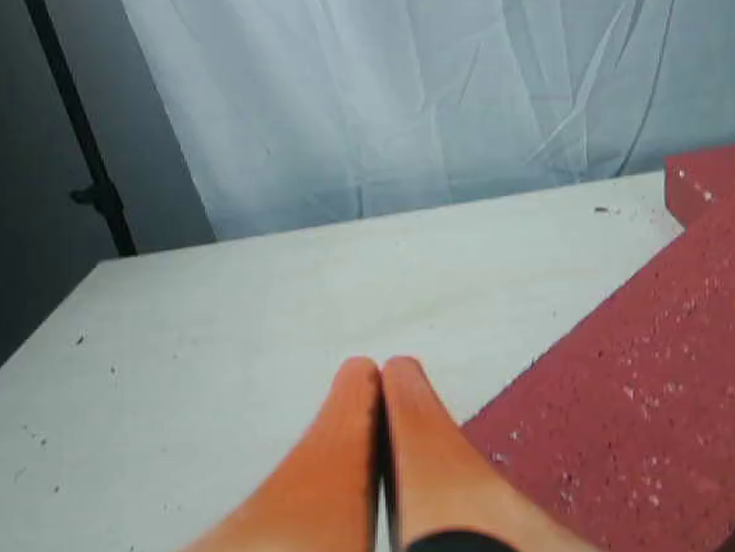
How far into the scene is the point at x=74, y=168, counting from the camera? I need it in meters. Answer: 0.791 m.
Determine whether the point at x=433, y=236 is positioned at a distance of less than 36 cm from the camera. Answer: No.
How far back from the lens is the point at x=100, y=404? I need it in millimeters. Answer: 507 mm.
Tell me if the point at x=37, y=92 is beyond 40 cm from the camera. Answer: Yes.
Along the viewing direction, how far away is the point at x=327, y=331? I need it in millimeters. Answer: 526 mm.
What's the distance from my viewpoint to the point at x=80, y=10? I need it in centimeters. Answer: 68.9 cm.
